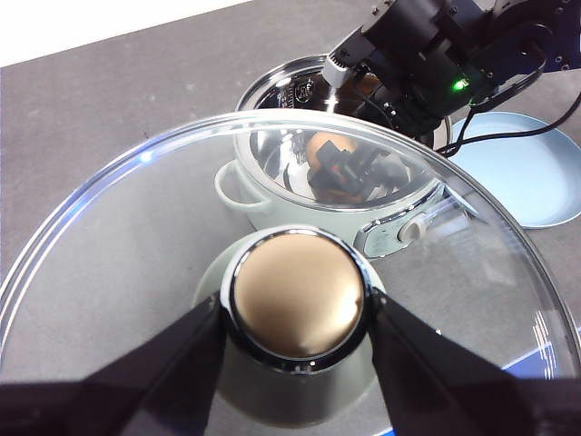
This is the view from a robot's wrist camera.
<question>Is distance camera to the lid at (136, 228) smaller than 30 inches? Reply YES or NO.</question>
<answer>YES</answer>
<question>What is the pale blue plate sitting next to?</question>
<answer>The pale blue plate is next to the white pot.</answer>
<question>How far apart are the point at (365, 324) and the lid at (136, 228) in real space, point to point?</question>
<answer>Close to 18.4 inches.</answer>
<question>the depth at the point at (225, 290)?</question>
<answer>The point at (225, 290) sits about 4.6 inches away.</answer>
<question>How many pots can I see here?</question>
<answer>Just one pot</answer>
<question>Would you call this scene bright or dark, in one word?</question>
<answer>Bright</answer>
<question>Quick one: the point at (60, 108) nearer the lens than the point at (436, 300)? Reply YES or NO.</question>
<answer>NO</answer>
